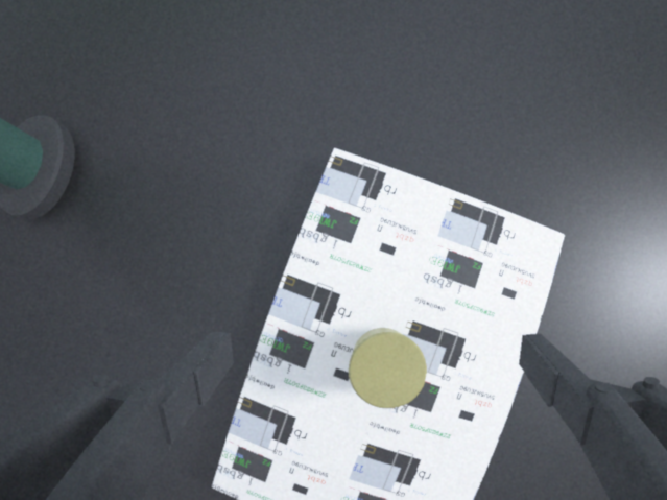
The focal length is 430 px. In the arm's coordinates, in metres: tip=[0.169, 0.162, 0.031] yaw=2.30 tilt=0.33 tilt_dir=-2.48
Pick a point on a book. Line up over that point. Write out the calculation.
Book: pixel (410, 286)
Going straight down, the gripper lands at: (373, 339)
Error right in the image ≈ 0.025 m
Error up in the image ≈ 0.029 m
Image right, in the arm's axes = (cos(yaw), sin(yaw)) = (cos(2.30), sin(2.30)) = (-0.666, 0.746)
Image up, in the arm's axes = (-sin(yaw), cos(yaw)) = (-0.746, -0.666)
Move = error right × image right + error up × image up = 0.025 × (-0.666, 0.746) + 0.029 × (-0.746, -0.666) = (-0.038, -0.001) m
New position = tip + move = (0.169, 0.162) + (-0.038, -0.001) = (0.131, 0.161) m
Distance to move = √((-0.038)² + (-0.001)²) = 0.038 m
Already lined up (within 0.02 m)? 0.038 ≥ 0.02, so no
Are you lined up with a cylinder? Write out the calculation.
Cylinder: pixel (386, 368)
Going straight down, the gripper lands at: (373, 339)
Error right in the image ≈ 0.006 m
Error up in the image ≈ -0.014 m
Image right, in the arm's axes = (cos(yaw), sin(yaw)) = (cos(2.30), sin(2.30)) = (-0.666, 0.746)
Image up, in the arm's axes = (-sin(yaw), cos(yaw)) = (-0.746, -0.666)
Move = error right × image right + error up × image up = 0.006 × (-0.666, 0.746) + (-0.014) × (-0.746, -0.666) = (0.006, 0.014) m
New position = tip + move = (0.169, 0.162) + (0.006, 0.014) = (0.175, 0.176) m
Distance to move = √(0.006² + 0.014²) = 0.015 m
Lined up (within 0.02 m)? 0.015 < 0.02, so yes
